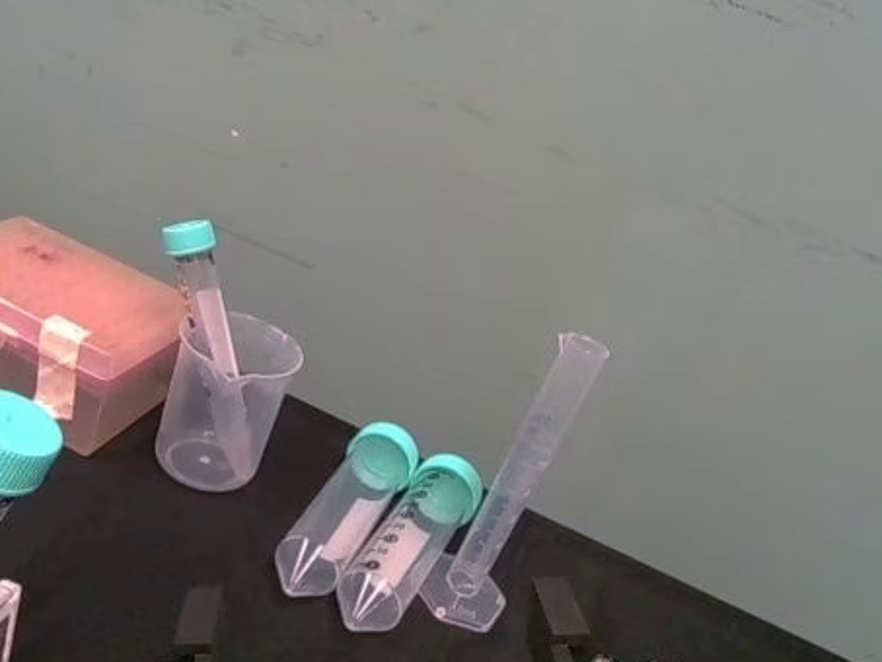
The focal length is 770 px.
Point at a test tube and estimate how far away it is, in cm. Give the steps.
Pixel: (335, 522)
Endpoints: (319, 493), (370, 528)
Apparent span = √((370 - 319)² + (528 - 493)²) = 62 px
Real span ≈ 2.9 cm
Depth = focal length · real span / apparent span = 770 · 2.9 / 62 = 36.0 cm
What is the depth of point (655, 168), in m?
0.562
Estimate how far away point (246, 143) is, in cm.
66.8
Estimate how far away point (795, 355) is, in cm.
57.0
